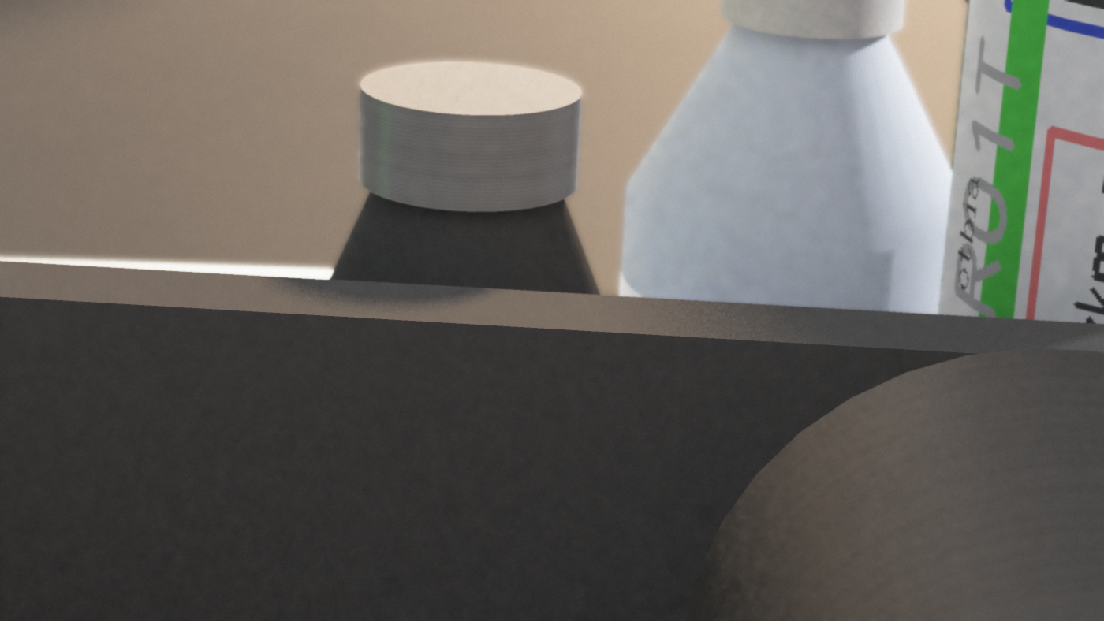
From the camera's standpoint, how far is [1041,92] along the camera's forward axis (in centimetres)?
33.7

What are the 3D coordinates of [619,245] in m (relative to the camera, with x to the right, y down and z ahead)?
(0.020, -0.019, 0.721)

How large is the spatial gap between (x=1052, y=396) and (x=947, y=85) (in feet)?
2.35

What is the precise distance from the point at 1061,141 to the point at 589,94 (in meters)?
0.56

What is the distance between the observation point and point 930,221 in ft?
1.30

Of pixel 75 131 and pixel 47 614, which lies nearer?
pixel 47 614

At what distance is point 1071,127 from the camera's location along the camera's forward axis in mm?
334

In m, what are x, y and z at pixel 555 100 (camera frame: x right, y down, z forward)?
(0.000, -0.028, 0.328)

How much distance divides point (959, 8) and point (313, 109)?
34.2cm

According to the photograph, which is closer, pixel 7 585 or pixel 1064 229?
pixel 7 585

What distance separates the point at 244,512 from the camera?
11.65 inches

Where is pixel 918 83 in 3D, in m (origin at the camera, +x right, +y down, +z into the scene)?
(0.138, -0.086, 0.931)

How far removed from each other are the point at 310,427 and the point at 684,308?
0.153 feet

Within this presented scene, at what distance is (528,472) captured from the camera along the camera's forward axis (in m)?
0.29

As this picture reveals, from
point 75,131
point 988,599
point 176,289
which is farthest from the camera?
point 75,131

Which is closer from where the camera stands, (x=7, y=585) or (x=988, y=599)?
(x=988, y=599)

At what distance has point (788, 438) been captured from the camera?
11.41 inches

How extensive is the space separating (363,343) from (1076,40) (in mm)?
109

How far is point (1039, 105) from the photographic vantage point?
0.34m

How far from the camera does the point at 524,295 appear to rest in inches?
11.71

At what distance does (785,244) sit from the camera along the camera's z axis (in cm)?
38.9

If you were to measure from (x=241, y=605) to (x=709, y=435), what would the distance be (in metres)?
0.06

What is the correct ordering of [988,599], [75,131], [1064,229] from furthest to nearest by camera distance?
[75,131], [1064,229], [988,599]
